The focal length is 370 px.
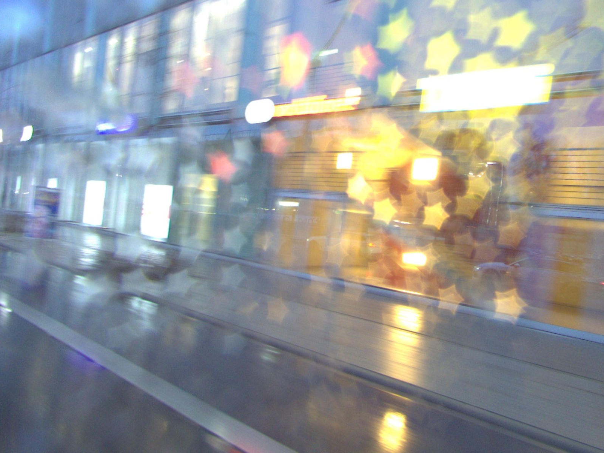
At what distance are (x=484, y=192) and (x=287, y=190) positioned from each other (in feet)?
17.8

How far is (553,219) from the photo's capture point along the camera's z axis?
276 inches

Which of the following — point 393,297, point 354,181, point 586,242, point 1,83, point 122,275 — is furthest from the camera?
point 1,83

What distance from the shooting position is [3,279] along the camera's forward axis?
719 cm

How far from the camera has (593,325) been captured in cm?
647

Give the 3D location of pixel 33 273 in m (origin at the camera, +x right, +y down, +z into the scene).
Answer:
(-8.30, 1.41, 12.08)

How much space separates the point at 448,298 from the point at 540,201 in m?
2.70

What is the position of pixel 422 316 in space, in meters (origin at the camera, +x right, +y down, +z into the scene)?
(2.46, 1.76, 7.37)

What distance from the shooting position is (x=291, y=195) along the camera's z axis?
11.0 m

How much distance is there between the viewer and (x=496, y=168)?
7682 mm

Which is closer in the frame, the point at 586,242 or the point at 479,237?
the point at 586,242

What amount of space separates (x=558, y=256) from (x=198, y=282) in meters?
7.64

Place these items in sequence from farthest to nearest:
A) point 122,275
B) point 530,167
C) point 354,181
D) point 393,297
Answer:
point 354,181, point 393,297, point 122,275, point 530,167

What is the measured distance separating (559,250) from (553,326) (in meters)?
1.41

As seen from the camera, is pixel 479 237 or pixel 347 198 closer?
pixel 479 237

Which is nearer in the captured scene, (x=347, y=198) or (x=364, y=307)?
(x=364, y=307)

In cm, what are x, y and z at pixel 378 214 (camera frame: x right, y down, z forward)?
(206, -31, 994)

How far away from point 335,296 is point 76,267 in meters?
6.27

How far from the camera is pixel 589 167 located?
6.67 m

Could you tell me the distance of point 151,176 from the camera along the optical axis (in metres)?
8.94

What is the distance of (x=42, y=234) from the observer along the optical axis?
1219 centimetres

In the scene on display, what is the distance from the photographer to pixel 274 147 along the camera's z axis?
11.6 metres

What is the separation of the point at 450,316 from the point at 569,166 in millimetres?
3681
